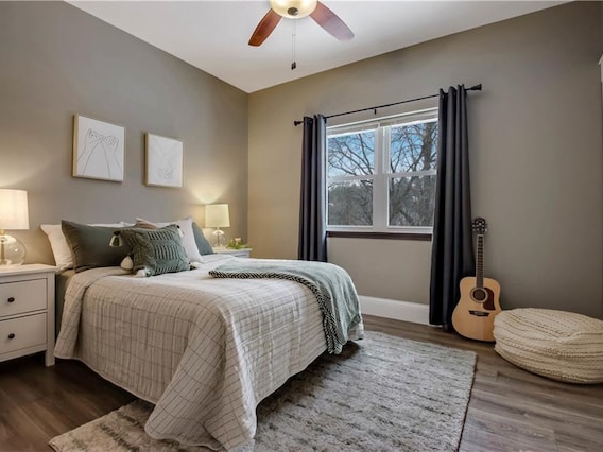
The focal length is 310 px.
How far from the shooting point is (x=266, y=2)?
253 centimetres

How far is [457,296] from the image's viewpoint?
286 cm

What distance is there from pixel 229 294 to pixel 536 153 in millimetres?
2759

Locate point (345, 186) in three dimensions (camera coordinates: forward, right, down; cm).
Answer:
(372, 52, -47)

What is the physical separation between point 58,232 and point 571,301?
406 cm

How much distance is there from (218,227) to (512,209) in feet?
9.94

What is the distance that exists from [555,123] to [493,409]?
229 cm

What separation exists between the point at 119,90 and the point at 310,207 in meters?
2.21

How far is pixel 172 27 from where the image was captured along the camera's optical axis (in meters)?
2.86

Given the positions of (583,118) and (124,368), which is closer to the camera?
(124,368)

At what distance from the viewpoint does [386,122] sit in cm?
341

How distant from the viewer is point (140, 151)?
310 centimetres

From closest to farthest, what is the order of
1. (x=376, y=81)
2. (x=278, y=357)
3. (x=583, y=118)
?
(x=278, y=357), (x=583, y=118), (x=376, y=81)

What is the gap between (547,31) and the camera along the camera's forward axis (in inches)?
103

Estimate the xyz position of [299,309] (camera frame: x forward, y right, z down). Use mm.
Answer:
(1803, -9, 478)

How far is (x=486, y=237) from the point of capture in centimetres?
286

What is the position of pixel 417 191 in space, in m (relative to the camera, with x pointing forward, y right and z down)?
(3.27, 1.20, -0.36)

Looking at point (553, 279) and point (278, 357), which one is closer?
point (278, 357)

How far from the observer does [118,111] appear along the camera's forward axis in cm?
290

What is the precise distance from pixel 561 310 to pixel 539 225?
70 cm

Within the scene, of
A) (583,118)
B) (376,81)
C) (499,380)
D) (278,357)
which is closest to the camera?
(278,357)

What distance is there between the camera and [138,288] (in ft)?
5.55

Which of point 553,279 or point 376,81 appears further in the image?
point 376,81
